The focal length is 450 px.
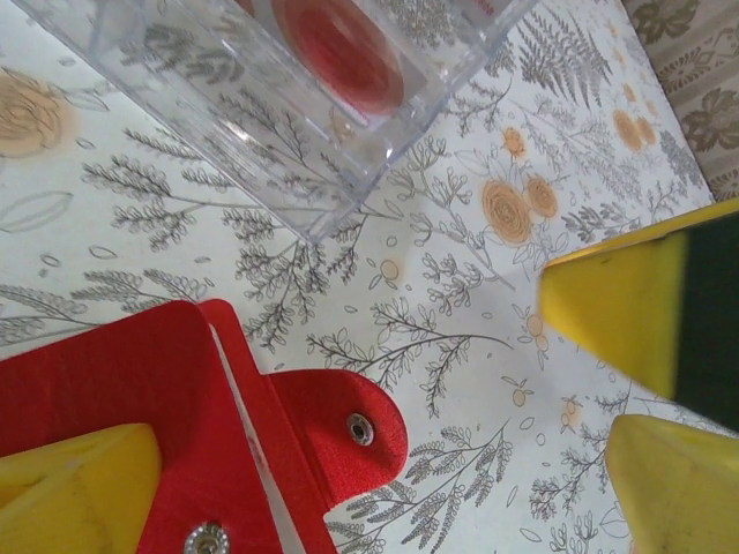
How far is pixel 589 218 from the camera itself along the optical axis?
30.4cm

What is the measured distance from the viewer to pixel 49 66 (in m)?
0.142

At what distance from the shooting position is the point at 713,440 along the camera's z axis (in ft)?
0.253

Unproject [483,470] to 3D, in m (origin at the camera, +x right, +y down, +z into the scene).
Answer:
(0.046, 0.082, 0.190)

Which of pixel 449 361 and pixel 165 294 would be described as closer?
pixel 165 294

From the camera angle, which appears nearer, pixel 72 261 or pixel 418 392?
pixel 72 261

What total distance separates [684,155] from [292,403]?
485 millimetres

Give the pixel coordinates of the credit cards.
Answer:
(104, 381)

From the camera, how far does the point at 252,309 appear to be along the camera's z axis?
0.156 m

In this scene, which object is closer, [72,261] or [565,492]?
[72,261]

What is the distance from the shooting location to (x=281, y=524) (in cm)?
13.2

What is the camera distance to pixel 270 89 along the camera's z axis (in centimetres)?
18.8

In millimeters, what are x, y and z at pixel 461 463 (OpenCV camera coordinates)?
(36, 76, 185)

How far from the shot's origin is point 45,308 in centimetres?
12.3

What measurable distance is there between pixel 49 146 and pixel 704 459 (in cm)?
17.8

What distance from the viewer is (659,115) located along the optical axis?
442 millimetres

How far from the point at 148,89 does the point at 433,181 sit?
0.431 feet

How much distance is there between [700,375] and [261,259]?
0.433 ft
